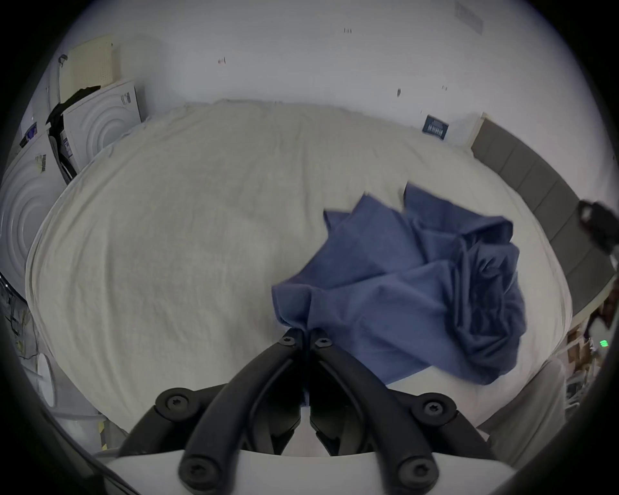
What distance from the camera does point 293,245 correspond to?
0.196 metres

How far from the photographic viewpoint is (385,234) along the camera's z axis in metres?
0.200

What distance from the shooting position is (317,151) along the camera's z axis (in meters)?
0.327

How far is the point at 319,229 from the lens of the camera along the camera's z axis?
211mm

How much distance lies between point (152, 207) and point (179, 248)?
0.350ft

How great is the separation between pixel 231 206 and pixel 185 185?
0.101m

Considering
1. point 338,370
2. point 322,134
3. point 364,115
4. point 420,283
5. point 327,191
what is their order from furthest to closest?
1. point 364,115
2. point 322,134
3. point 327,191
4. point 420,283
5. point 338,370

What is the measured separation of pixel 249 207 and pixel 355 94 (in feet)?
2.810

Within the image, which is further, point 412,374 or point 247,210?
point 247,210

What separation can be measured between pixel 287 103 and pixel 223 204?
59.4 centimetres

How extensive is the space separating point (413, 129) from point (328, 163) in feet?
1.906

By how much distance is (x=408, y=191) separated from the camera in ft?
0.846

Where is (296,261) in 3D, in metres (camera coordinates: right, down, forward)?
(-0.014, 0.014, 0.184)

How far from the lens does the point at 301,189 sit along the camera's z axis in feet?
0.835

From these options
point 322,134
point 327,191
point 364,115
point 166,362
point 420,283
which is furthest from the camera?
point 364,115

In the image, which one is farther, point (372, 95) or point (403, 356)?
point (372, 95)

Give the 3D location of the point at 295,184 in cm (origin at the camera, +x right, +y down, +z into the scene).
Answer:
(-2.1, -9.4, 25.9)

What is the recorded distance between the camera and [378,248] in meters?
0.188

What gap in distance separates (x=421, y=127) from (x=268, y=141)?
75.5 centimetres

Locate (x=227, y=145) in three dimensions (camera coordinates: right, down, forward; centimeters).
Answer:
(-16.5, -20.7, 30.7)

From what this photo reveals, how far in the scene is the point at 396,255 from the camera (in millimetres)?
186

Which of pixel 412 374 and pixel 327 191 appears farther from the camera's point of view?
pixel 327 191

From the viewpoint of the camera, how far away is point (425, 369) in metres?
0.141
